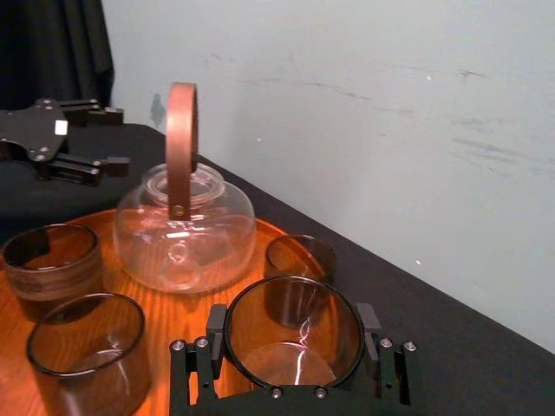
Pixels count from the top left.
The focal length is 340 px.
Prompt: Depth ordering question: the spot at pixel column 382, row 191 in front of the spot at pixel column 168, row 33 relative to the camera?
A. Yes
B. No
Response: A.

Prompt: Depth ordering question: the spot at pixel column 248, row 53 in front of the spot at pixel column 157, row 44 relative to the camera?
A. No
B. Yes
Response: B.

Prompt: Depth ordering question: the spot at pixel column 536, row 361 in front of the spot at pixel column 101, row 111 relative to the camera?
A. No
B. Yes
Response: B.

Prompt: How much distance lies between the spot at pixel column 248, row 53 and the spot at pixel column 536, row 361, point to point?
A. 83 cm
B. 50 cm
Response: B.

